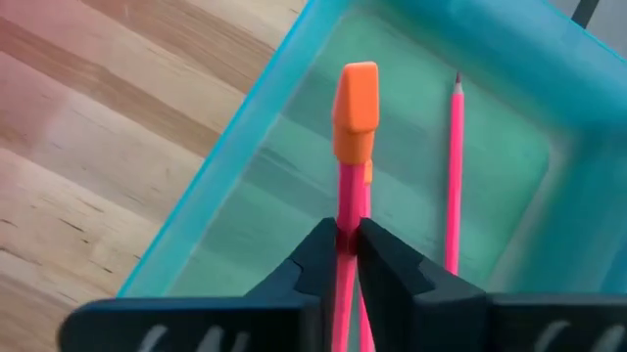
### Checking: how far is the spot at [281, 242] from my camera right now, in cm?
About 18.5 centimetres from the camera.

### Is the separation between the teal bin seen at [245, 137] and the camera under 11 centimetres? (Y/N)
N.

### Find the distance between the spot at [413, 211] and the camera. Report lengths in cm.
19.7 centimetres or so.

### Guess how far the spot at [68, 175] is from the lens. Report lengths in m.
Roughly 0.171 metres.

